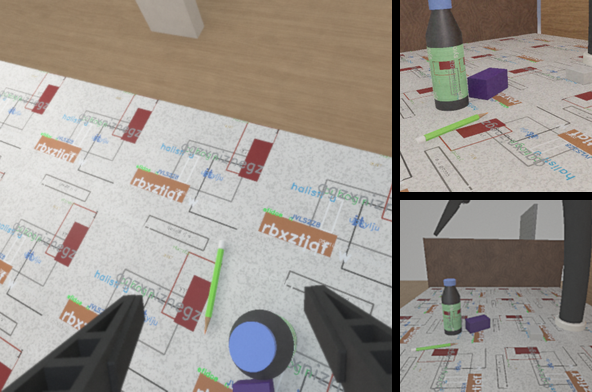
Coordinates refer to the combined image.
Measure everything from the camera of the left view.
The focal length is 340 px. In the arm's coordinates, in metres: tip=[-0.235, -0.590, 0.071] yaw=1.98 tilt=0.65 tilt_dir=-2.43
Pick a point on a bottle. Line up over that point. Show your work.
Bottle: at (261, 344)
Spot straight below the gripper: (268, 316)
Gap right in the image ≈ -0.003 m
Gap up in the image ≈ -0.017 m
Image right, in the arm's axes = (cos(yaw), sin(yaw)) = (cos(1.98), sin(1.98)) = (-0.398, 0.917)
Image up, in the arm's axes = (-sin(yaw), cos(yaw)) = (-0.917, -0.398)
Move = gap right · image right + gap up · image up = -0.003 · (-0.398, 0.917) + (-0.017) · (-0.917, -0.398) = (0.017, 0.004) m
New position = tip + move = (-0.235, -0.590) + (0.017, 0.004) = (-0.218, -0.586) m
Length of the move = √(0.017² + 0.004²) = 0.017 m
Lined up before the move (within 0.02 m)? 0.017 < 0.02, so yes
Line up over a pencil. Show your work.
Pencil: at (214, 283)
Spot straight below the gripper: (268, 316)
Gap right in the image ≈ -0.069 m
Gap up in the image ≈ 0.042 m
Image right, in the arm's axes = (cos(yaw), sin(yaw)) = (cos(1.98), sin(1.98)) = (-0.398, 0.917)
Image up, in the arm's axes = (-sin(yaw), cos(yaw)) = (-0.917, -0.398)
Move = gap right · image right + gap up · image up = -0.069 · (-0.398, 0.917) + 0.042 · (-0.917, -0.398) = (-0.011, -0.080) m
New position = tip + move = (-0.235, -0.590) + (-0.011, -0.080) = (-0.246, -0.670) m
Length of the move = √((-0.011)² + (-0.080)²) = 0.081 m
Lined up before the move (within 0.02 m)? 0.081 ≥ 0.02, so no
